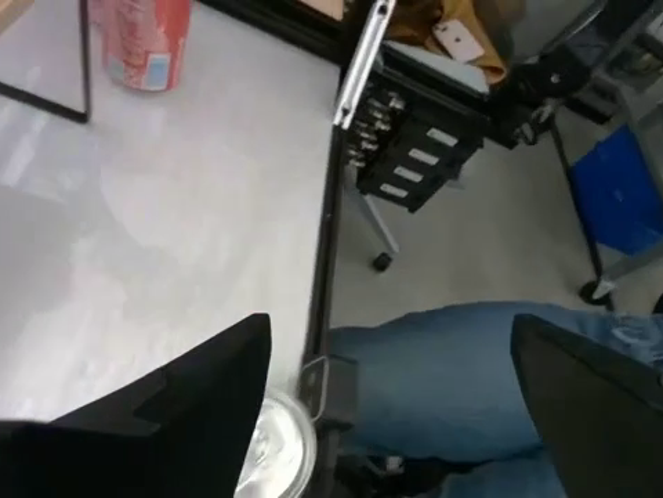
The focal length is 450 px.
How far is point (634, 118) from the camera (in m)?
2.21
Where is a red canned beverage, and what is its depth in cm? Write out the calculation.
Pixel: (145, 22)
Edge pixels: (104, 45), (184, 45)
Size in the image = 184 − 104 = 80 px
Actual size ≈ 6.7 cm
Depth = focal length × actual size / size in the image = 450 × 6.7 / 80 = 37.7 cm
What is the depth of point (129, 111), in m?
0.40
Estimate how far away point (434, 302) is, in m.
1.65
